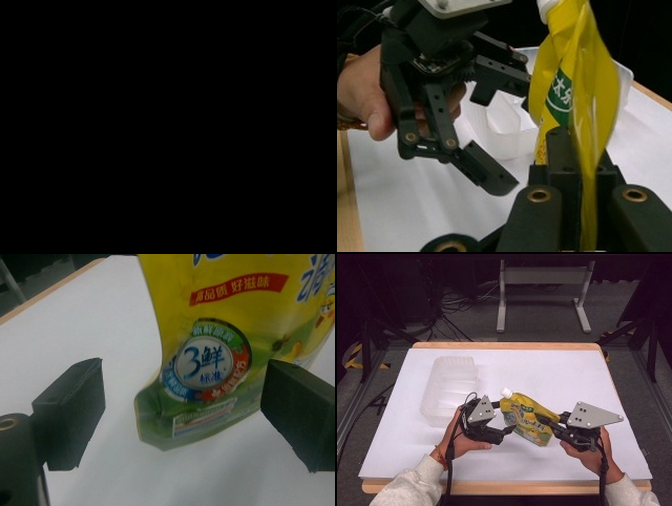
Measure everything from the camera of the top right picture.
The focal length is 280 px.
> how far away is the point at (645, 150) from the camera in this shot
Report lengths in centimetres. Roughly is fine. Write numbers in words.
forty centimetres
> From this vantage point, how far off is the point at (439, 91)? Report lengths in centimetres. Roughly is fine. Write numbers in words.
nineteen centimetres
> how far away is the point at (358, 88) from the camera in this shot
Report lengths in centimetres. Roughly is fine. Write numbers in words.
twenty-three centimetres
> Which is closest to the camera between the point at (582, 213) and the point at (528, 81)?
the point at (582, 213)
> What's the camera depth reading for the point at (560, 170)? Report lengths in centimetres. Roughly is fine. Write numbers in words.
eight centimetres
